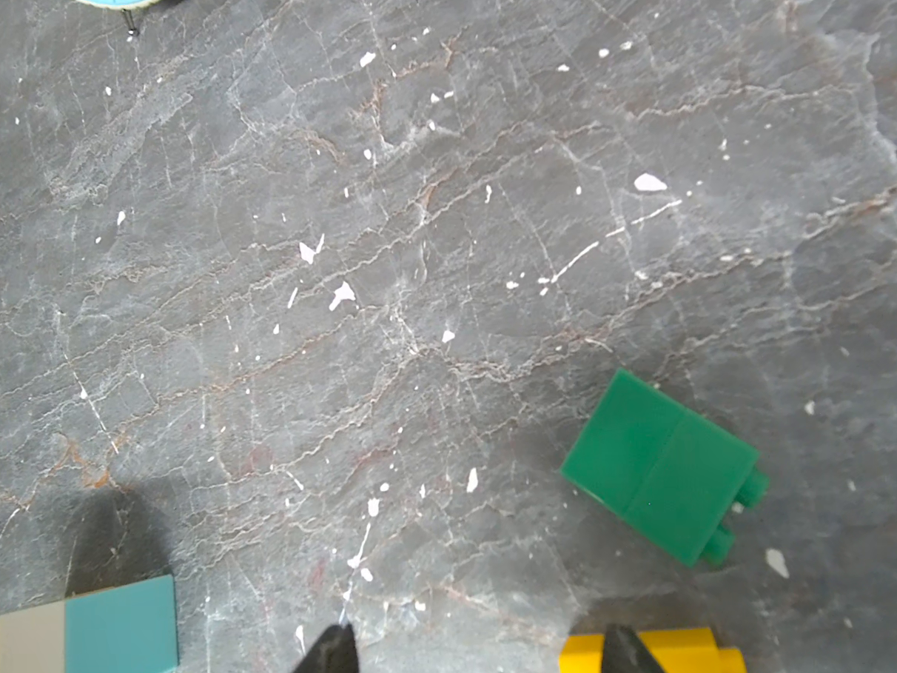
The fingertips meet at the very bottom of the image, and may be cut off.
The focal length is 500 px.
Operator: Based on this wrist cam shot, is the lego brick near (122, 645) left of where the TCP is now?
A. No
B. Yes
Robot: B
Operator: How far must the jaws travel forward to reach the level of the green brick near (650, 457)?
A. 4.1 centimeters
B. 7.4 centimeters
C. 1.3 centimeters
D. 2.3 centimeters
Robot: A
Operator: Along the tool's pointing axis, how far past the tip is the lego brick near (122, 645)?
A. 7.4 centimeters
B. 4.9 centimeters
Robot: B
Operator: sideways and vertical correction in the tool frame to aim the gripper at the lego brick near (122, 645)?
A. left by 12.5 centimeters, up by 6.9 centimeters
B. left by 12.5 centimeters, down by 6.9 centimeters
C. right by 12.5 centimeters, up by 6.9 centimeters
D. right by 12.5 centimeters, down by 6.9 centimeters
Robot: B
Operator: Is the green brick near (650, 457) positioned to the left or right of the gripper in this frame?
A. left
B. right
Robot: B
